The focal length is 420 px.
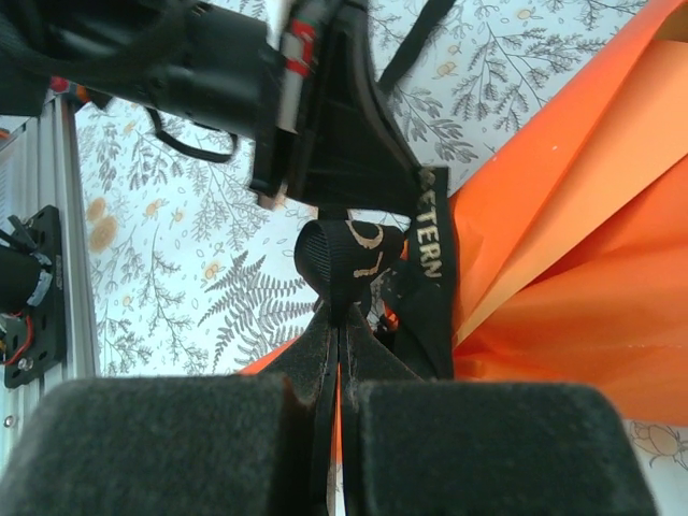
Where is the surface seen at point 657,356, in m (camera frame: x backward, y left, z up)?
(-0.152, -0.113, -0.036)

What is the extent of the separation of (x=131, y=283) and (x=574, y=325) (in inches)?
14.24

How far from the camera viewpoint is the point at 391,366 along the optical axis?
0.088 meters

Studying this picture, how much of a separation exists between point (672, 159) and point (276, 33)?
0.570 feet

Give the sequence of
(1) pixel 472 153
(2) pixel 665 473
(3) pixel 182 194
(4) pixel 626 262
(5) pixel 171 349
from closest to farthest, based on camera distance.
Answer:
(4) pixel 626 262 → (2) pixel 665 473 → (1) pixel 472 153 → (5) pixel 171 349 → (3) pixel 182 194

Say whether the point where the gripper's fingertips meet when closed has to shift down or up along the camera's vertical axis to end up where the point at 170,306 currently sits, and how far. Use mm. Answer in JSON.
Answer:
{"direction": "down", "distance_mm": 24}

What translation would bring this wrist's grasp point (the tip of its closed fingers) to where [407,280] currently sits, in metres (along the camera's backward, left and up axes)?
(-0.061, -0.032, 0.007)

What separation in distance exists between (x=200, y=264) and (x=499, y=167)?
0.836 ft

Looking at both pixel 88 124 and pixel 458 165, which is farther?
pixel 88 124

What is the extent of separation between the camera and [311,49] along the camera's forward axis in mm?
164

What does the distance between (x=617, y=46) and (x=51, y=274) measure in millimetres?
505

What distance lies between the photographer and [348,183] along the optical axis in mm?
230

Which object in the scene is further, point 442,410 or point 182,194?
point 182,194

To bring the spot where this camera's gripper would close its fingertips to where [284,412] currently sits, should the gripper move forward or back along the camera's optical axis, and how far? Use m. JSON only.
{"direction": "back", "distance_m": 0.111}

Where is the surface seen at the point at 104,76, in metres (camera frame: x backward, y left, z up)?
(-0.180, 0.104, 0.077)

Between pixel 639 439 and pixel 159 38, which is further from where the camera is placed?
pixel 639 439

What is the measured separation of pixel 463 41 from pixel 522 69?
5.8cm

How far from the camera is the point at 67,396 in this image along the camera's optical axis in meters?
0.033

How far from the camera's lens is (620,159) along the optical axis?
0.620 ft

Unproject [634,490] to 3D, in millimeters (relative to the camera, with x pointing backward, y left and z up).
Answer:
(-29, -20, -16)

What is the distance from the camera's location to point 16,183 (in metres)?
0.553

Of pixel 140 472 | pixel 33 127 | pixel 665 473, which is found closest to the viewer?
pixel 140 472

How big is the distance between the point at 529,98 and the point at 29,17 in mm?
281

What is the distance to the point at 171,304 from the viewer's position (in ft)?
1.170

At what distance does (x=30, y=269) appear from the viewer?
0.413 metres

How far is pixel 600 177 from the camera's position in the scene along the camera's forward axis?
19.0cm

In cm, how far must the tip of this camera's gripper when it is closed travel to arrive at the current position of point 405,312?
6.3
